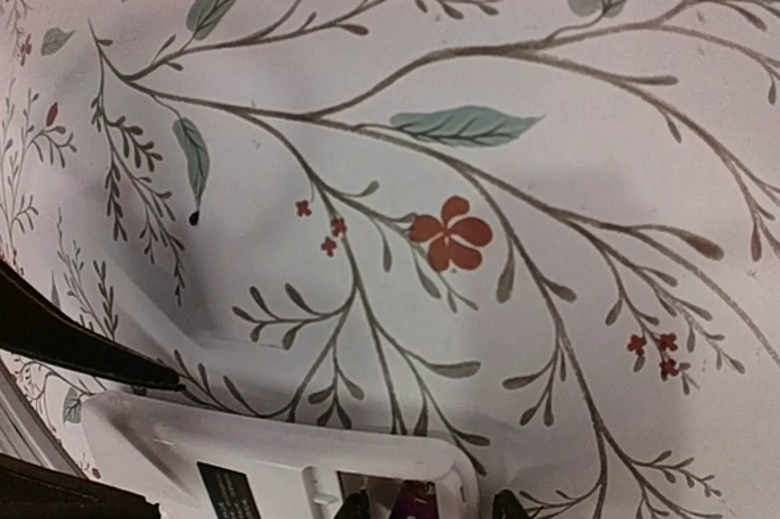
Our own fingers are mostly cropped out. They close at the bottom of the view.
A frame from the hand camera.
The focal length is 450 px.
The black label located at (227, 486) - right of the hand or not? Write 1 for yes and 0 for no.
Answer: 0
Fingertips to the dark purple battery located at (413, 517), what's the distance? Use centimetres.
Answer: 0.9 cm
